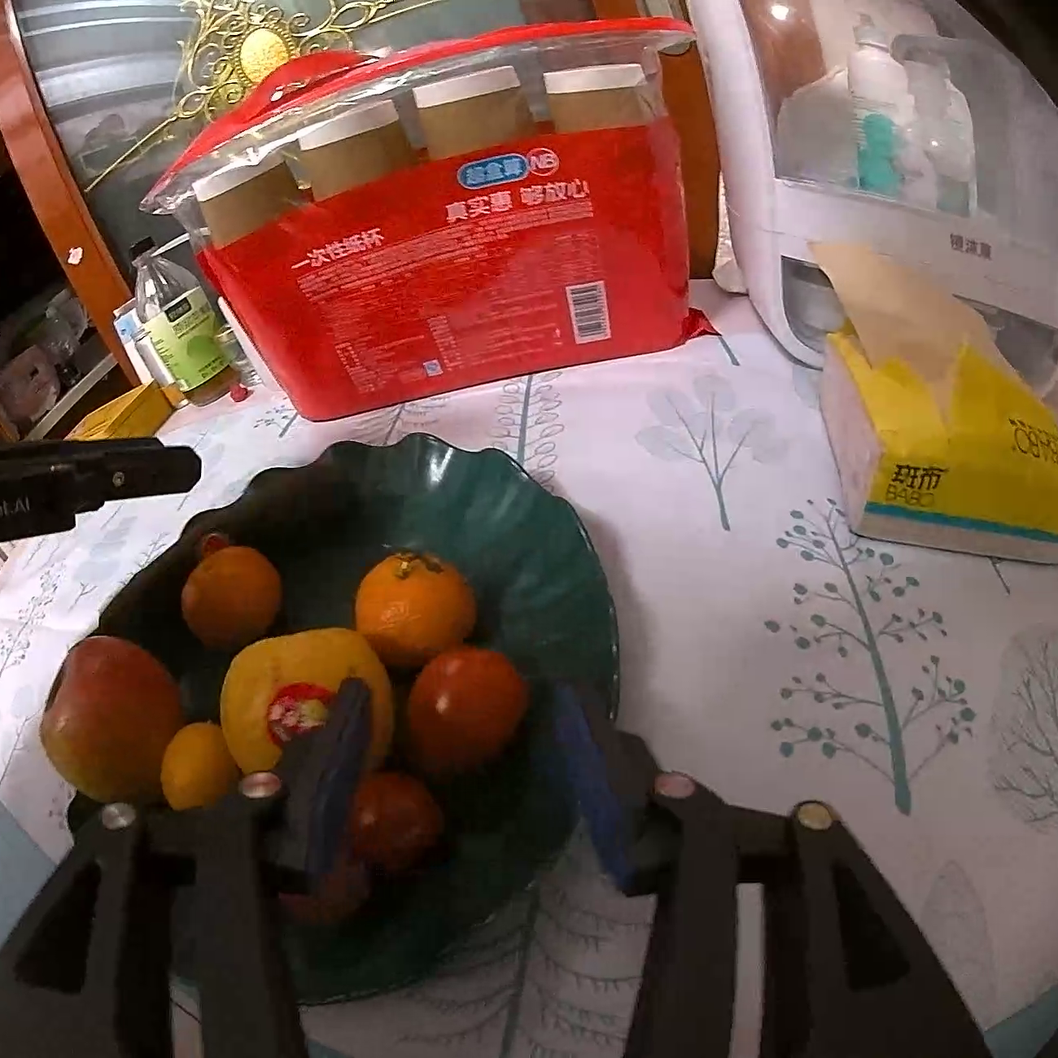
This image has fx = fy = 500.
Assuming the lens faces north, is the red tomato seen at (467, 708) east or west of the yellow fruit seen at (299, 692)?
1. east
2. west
1
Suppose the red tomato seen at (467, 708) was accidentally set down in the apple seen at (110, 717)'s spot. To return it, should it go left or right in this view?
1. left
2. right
2
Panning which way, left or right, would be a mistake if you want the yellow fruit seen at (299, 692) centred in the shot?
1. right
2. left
1
